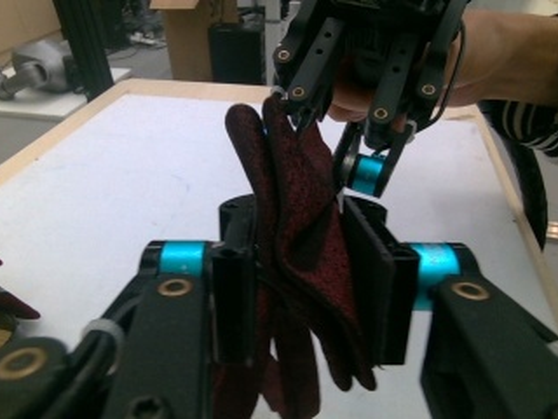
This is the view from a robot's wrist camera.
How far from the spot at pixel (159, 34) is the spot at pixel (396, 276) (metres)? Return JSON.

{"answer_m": 3.541}

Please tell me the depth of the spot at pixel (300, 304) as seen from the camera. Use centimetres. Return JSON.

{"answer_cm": 9.1}

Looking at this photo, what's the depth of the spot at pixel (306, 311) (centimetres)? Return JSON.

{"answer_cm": 9.2}

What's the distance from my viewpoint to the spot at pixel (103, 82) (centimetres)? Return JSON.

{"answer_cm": 130.1}

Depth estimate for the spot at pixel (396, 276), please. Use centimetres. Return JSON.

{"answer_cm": 7.7}

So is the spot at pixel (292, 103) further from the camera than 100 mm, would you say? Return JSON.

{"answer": true}

